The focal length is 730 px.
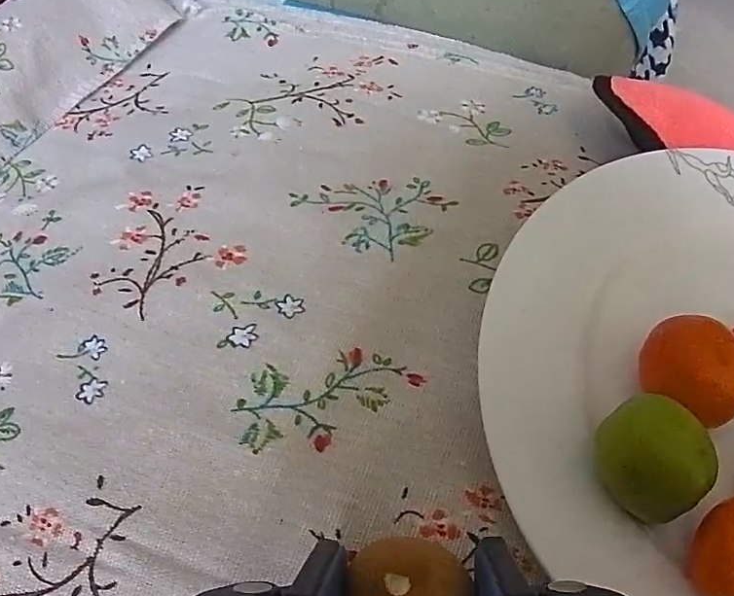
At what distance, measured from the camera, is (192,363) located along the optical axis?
0.211 meters

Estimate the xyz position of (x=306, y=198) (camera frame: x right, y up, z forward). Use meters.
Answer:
(-0.022, 0.036, 0.263)

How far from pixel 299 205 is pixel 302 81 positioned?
90 millimetres

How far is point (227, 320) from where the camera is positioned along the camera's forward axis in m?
0.223

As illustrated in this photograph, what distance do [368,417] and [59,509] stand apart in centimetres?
9.0

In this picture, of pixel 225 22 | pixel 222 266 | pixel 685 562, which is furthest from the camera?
pixel 225 22

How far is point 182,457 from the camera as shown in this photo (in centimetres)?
19.0

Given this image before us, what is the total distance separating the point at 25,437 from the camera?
7.48 inches

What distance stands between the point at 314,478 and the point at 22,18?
0.253 meters

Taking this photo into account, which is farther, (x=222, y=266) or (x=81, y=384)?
(x=222, y=266)

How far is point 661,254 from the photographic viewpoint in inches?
9.15

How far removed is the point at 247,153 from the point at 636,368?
6.52 inches

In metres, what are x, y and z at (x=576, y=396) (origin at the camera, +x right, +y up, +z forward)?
(0.059, -0.027, 0.197)

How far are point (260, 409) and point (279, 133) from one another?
0.132 m

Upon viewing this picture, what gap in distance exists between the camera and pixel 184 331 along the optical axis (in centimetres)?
21.9

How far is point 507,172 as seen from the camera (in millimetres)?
282

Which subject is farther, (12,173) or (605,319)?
(12,173)

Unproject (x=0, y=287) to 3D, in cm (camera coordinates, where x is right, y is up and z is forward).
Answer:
(-12.6, 0.7, 22.9)

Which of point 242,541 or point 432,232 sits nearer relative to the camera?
point 242,541

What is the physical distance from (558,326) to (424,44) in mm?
189

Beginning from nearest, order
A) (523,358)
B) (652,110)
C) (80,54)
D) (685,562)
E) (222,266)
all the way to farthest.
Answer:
(685,562) → (523,358) → (222,266) → (652,110) → (80,54)

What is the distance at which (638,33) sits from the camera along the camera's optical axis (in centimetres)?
33.7

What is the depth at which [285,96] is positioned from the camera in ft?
1.015
